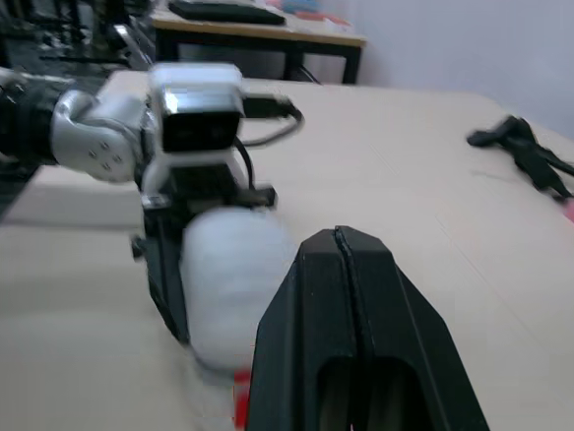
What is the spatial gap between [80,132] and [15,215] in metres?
0.104

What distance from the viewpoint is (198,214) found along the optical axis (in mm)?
206

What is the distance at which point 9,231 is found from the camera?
11.43 inches

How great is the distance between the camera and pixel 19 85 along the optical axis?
0.275 m

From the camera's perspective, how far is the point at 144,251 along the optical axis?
0.193 m

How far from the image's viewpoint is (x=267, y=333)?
0.208 ft

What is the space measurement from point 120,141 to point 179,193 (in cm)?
9.5

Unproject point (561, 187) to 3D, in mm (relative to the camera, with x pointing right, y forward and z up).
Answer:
(336, 450, 34)

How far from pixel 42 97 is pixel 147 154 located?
84 millimetres

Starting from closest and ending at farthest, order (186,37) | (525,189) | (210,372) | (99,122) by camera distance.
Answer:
(210,372) → (99,122) → (525,189) → (186,37)

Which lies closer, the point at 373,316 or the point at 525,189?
the point at 373,316

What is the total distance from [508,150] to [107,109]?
1.819 feet

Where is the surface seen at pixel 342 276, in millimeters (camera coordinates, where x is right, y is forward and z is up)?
(10, 68, -11)

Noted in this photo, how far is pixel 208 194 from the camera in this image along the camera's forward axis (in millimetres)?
213

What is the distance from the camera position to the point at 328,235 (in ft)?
0.273

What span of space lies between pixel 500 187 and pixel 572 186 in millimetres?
106

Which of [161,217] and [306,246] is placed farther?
[161,217]

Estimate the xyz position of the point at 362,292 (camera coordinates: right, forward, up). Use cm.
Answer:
(1.3, 6.4, -1.3)

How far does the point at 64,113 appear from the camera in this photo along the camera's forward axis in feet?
0.880

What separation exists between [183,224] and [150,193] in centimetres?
3.4

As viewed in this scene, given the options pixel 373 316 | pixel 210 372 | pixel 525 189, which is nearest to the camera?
pixel 373 316

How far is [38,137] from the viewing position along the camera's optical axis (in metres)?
0.272

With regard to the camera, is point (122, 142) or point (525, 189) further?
point (525, 189)
